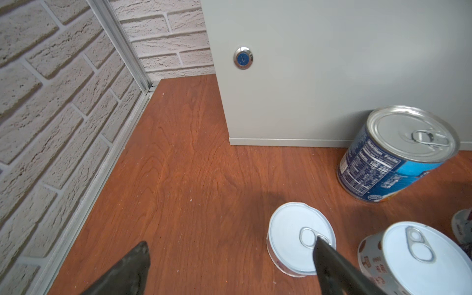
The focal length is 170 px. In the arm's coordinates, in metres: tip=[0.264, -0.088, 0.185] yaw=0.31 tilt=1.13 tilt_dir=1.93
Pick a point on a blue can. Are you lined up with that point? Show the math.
Blue can: pixel (405, 141)
Going straight down, the gripper lands at: (245, 274)
Error right in the picture ≈ 0.201 m
Error up in the picture ≈ 0.109 m
Picture right, in the arm's axes = (cos(yaw), sin(yaw)) = (cos(0.31), sin(0.31)) = (0.952, 0.305)
Picture up, in the arm's axes = (-sin(yaw), cos(yaw)) = (-0.305, 0.952)
Move = error right * picture right + error up * picture up = 0.201 * (0.952, 0.305) + 0.109 * (-0.305, 0.952) = (0.158, 0.165) m
New position = tip + move = (0.264, -0.088) + (0.158, 0.165) = (0.422, 0.077) m
Length of the move = sqrt(0.158^2 + 0.165^2) = 0.228 m
Lined up (within 0.02 m)? 0.228 >= 0.02, so no
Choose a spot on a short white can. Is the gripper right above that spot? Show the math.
Short white can: pixel (412, 260)
Going straight down, the gripper lands at: (245, 274)
Error right in the picture ≈ 0.176 m
Error up in the picture ≈ 0.003 m
Picture right, in the arm's axes = (cos(yaw), sin(yaw)) = (cos(0.31), sin(0.31)) = (0.952, 0.305)
Picture up, in the arm's axes = (-sin(yaw), cos(yaw)) = (-0.305, 0.952)
Move = error right * picture right + error up * picture up = 0.176 * (0.952, 0.305) + 0.003 * (-0.305, 0.952) = (0.167, 0.057) m
New position = tip + move = (0.264, -0.088) + (0.167, 0.057) = (0.431, -0.031) m
Length of the move = sqrt(0.167^2 + 0.057^2) = 0.176 m
Lined up (within 0.02 m)? 0.176 >= 0.02, so no
